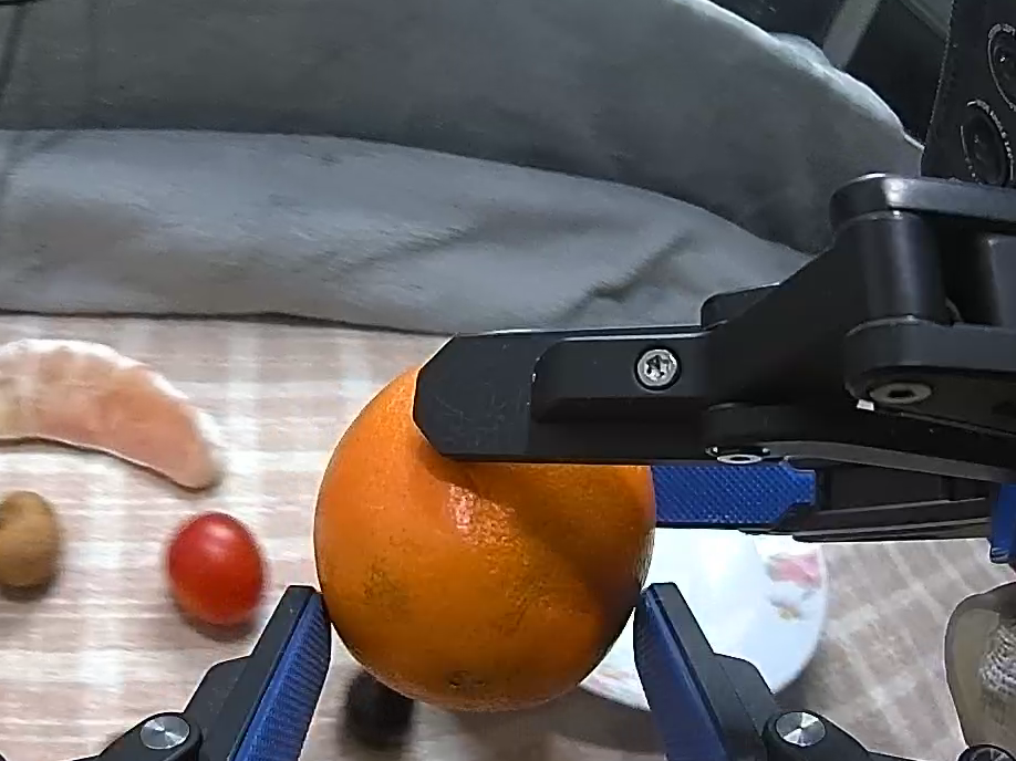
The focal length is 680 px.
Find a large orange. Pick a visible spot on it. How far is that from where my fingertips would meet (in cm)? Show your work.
Where the fingertips would meet: at (481, 599), depth ~ 13.1 cm
Large orange: at (486, 573), depth ~ 10.0 cm
Ahead = object depth - fingertip depth = 10.0 - 13.1 = -3.1 cm
Right of the fingertips ~ 0.1 cm
Down from the fingertips ~ -1.2 cm
Distance = sqrt(ahead**2 + right**2 + down**2) = sqrt((-3.1)**2 + 0.1**2 + (-1.2)**2) = 3.3 cm
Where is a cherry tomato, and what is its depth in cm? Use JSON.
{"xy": [215, 567], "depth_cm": 17.5}
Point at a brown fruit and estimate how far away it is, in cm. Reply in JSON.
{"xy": [21, 540], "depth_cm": 15.9}
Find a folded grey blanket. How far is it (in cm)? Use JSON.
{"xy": [231, 153], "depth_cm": 26.9}
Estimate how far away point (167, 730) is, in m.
0.07
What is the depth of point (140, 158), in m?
0.25
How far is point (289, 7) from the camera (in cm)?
25.2
